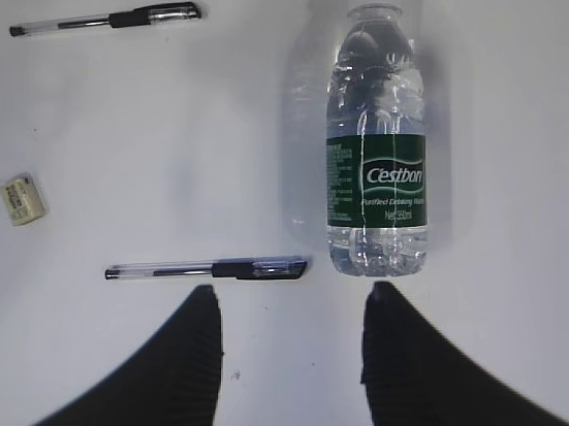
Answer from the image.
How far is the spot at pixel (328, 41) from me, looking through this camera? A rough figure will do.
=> 34 cm.
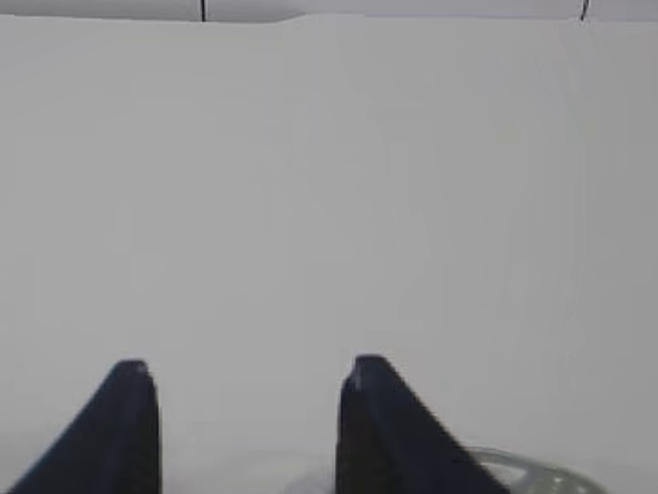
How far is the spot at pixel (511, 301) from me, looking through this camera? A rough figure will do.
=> 65 cm.
